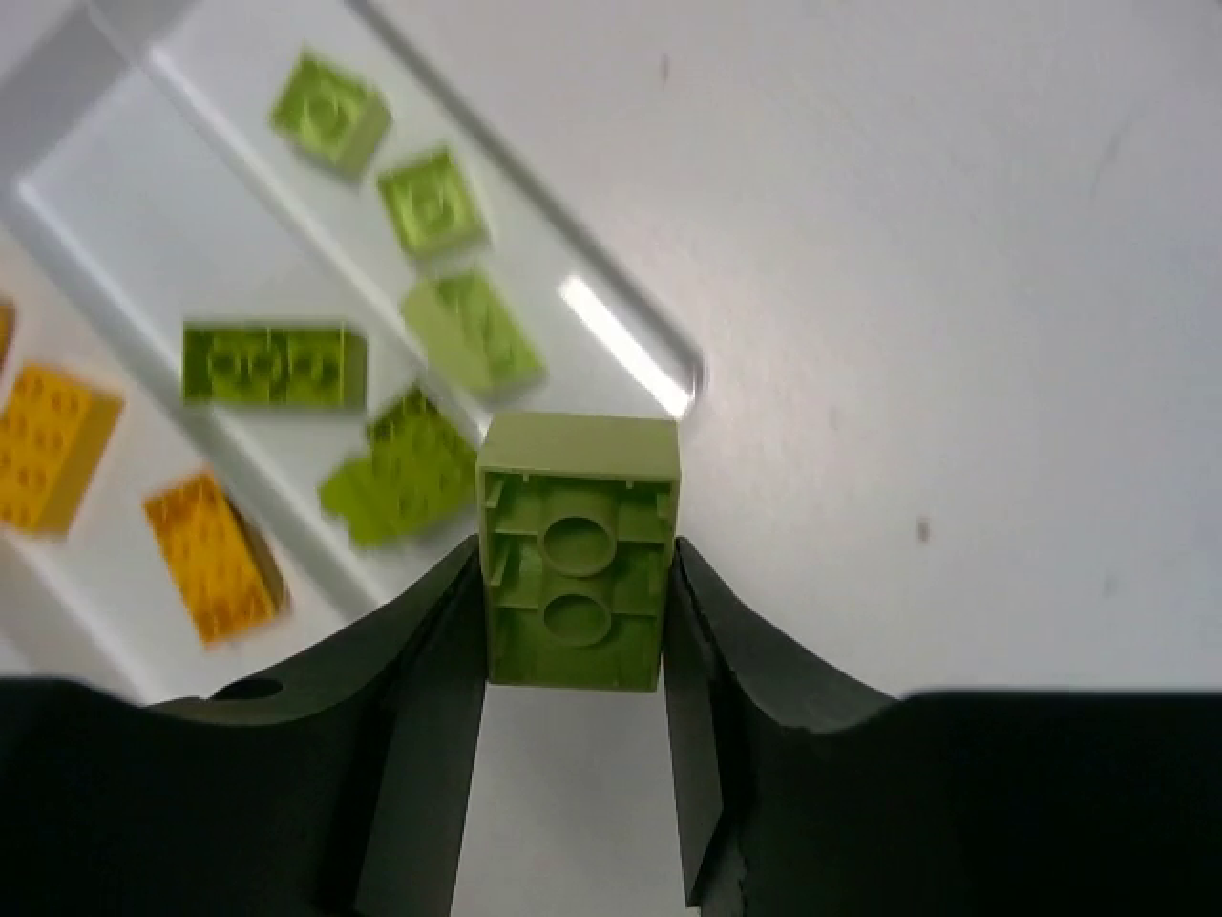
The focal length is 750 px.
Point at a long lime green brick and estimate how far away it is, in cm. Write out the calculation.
Location: (575, 491)
Opposite edges: (480, 546), (671, 556)
Span in the image = sqrt((671 - 480)**2 + (556 - 546)**2) = 191 px
Real span ~ 3.1 cm
Distance = focal length * real span / span in the image = 750 * 3.1 / 191 = 12.2 cm
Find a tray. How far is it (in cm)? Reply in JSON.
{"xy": [155, 191], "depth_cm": 30.3}
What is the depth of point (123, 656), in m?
0.308
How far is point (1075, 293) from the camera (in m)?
0.282
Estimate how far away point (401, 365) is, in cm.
29.7
